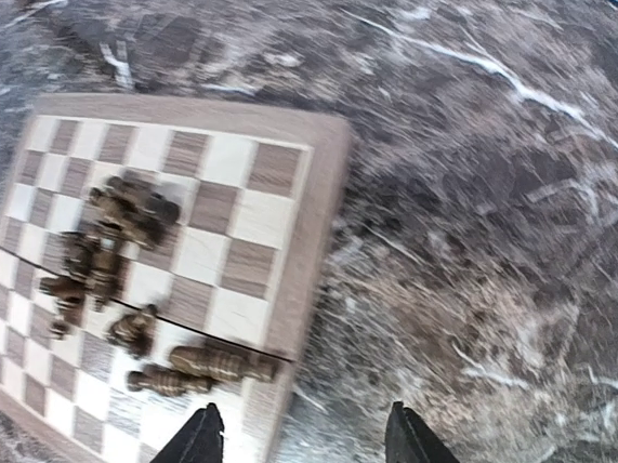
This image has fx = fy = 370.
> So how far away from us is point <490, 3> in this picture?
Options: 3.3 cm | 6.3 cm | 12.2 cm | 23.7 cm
23.7 cm
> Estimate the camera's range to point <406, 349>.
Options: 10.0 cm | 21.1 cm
21.1 cm
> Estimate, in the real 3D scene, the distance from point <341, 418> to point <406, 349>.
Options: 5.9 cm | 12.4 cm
5.9 cm
